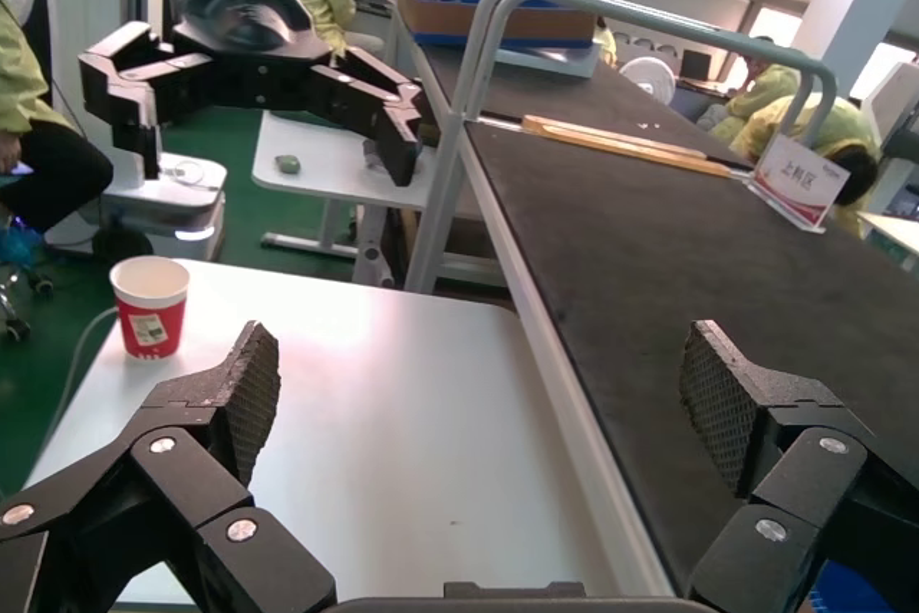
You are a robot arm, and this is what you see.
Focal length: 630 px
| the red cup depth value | 656 mm. |
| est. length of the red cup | 113 mm. |
